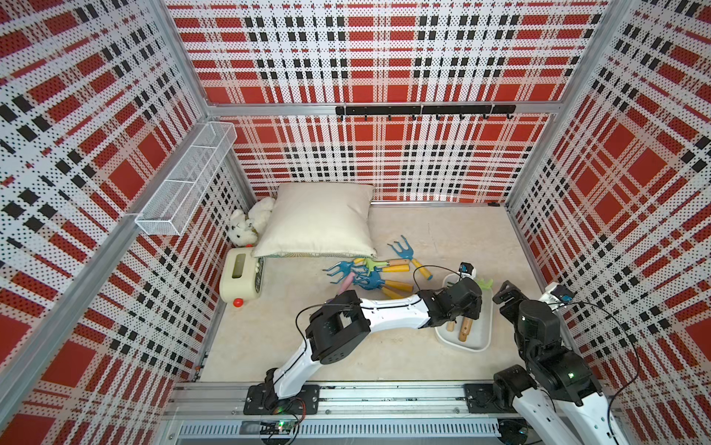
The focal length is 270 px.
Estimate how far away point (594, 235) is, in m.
0.813
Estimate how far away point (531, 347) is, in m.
0.523
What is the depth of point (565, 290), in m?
0.594
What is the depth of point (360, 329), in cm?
48.6
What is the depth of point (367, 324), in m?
0.500
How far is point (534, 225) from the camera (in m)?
1.110
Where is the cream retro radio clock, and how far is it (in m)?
(241, 274), 0.899 m
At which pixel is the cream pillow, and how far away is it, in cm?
(318, 219), 102.0 cm
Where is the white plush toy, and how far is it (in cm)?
(244, 226), 105.3 cm
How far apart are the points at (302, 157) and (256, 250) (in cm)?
41.7
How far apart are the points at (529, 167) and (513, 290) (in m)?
0.663
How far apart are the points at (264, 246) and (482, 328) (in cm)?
77.4
